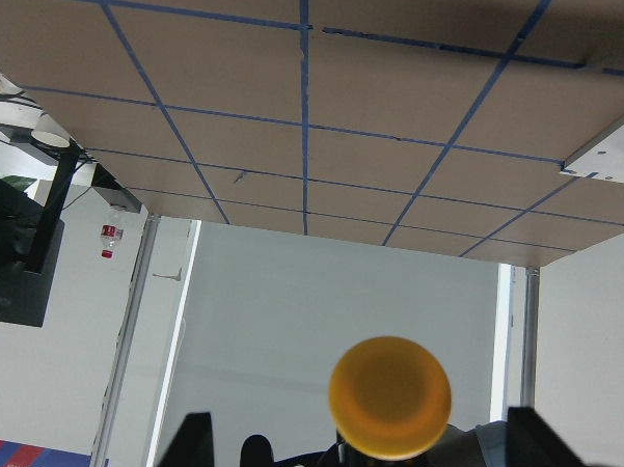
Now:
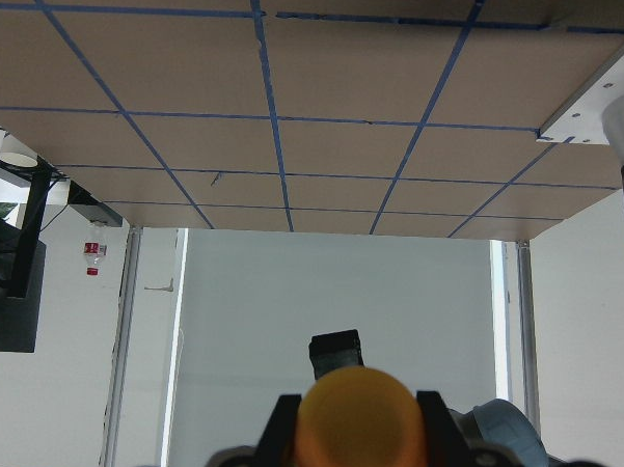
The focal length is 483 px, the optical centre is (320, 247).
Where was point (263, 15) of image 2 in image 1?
[309, 28]
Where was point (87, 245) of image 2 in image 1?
[105, 228]
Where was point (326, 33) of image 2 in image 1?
[368, 51]
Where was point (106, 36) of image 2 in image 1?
[155, 33]
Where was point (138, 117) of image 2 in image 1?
[173, 111]
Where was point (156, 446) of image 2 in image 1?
[147, 430]
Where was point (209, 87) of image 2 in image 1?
[247, 90]
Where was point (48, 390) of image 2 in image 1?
[48, 365]
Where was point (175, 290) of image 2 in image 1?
[183, 279]
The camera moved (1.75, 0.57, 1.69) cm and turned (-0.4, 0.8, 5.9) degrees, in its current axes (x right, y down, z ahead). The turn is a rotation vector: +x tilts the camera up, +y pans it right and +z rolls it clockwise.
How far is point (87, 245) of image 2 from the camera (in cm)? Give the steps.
In image 1: (105, 228)
Lens distortion: small
Without the rotation = (105, 228) rotated by (0.4, -0.8, -5.9) degrees = (96, 247)
Parallax in x = 96 - 87 = 9 px, too small to triangulate
Estimated depth ≈ 145.9 cm
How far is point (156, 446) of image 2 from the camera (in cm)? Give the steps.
In image 1: (147, 430)
Lens distortion: small
Without the rotation = (147, 430) rotated by (0.4, -0.8, -5.9) degrees = (159, 444)
Parallax in x = 159 - 156 = 3 px, too small to triangulate
Estimated depth ≈ 251.7 cm
